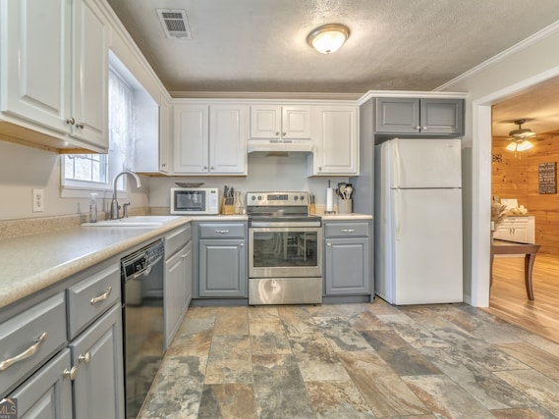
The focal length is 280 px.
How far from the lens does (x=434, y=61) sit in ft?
9.04

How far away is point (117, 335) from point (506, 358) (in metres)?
2.38

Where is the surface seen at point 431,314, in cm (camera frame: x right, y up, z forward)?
(142, -98, 270)

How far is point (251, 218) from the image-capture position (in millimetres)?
2812

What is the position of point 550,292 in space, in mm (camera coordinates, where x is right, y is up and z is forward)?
(3111, -961, 3372)

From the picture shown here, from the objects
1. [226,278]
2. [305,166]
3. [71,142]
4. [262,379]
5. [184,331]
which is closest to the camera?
[71,142]

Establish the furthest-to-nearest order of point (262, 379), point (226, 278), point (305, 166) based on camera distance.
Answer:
1. point (305, 166)
2. point (226, 278)
3. point (262, 379)

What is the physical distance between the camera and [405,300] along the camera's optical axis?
9.32 ft

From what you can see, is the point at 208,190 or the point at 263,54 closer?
the point at 263,54

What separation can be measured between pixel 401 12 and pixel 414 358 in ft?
7.81

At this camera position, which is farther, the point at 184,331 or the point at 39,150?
the point at 184,331

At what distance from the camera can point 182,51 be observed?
2.44 metres

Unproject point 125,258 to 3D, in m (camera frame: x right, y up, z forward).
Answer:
(-0.68, -0.21, 1.21)

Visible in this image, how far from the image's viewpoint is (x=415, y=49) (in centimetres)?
252

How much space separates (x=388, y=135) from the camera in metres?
3.04

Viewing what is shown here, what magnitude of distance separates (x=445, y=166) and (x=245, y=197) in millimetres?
2133

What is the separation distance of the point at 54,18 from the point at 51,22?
0.03 metres

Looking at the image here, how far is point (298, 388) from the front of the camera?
1.61 m

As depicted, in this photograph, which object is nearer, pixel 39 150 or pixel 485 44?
pixel 39 150

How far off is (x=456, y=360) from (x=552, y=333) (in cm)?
109

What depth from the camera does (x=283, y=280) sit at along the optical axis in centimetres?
283

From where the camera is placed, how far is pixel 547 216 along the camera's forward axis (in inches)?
229

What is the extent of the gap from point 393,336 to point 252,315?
1.20m
